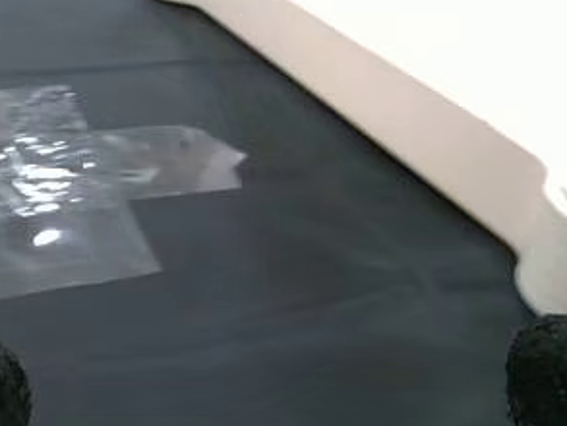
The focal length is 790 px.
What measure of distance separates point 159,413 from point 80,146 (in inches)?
6.06

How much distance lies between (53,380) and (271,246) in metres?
0.10

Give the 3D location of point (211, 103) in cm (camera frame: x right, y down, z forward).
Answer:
(-3.4, -5.1, 37.3)

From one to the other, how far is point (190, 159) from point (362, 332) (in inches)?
4.69

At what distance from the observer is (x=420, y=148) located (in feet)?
1.09

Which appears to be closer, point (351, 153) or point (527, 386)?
point (527, 386)

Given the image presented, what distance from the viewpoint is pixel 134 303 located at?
23.6 cm

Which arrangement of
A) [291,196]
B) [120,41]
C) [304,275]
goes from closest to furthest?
[304,275] < [291,196] < [120,41]

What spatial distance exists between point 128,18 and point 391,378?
30.9 centimetres

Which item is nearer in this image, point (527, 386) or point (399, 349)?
point (527, 386)

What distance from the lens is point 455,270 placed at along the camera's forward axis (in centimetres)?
27.6

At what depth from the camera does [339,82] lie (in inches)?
14.78

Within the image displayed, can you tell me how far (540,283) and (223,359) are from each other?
0.358 ft

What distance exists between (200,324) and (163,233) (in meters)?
0.05

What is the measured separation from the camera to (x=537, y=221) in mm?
264

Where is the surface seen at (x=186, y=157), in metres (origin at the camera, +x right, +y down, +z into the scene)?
(-0.039, -0.022, 0.322)

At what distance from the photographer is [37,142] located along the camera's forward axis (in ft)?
1.04

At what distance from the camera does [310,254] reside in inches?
10.72

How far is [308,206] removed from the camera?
302 millimetres

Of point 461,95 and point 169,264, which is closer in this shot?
point 169,264

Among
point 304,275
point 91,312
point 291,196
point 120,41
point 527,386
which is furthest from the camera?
point 120,41

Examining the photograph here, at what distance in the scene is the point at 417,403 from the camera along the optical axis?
0.703ft

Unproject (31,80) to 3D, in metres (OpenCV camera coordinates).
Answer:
(-0.118, -0.062, 0.368)
